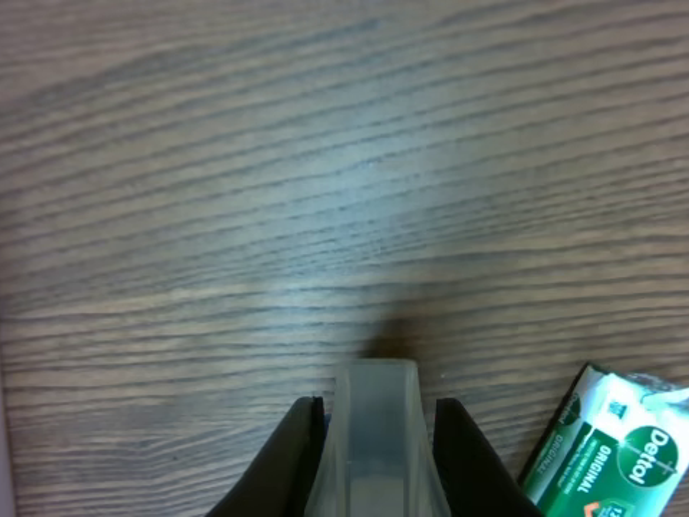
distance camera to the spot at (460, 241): 22.9 centimetres.
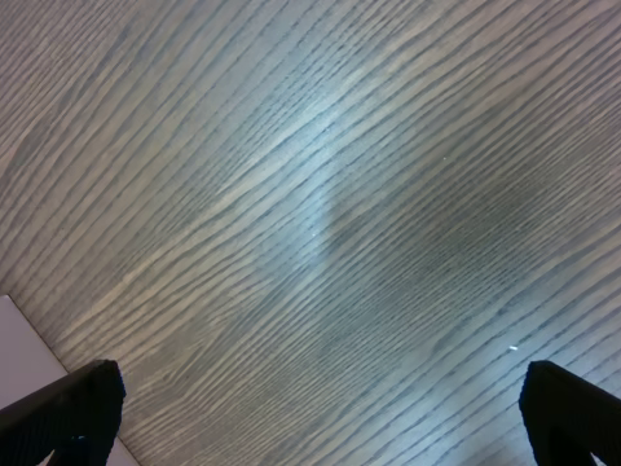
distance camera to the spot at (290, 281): 28.0 centimetres.
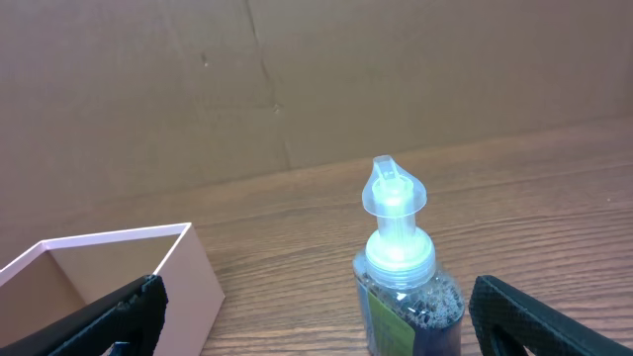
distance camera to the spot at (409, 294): 18.8 centimetres.
